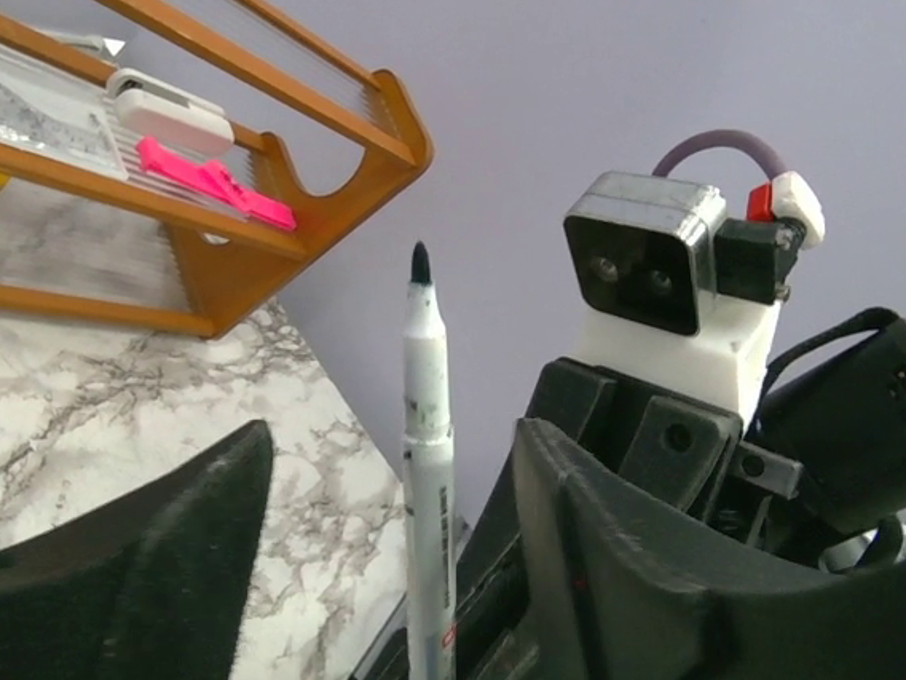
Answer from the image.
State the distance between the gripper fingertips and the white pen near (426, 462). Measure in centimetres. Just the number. 2.8
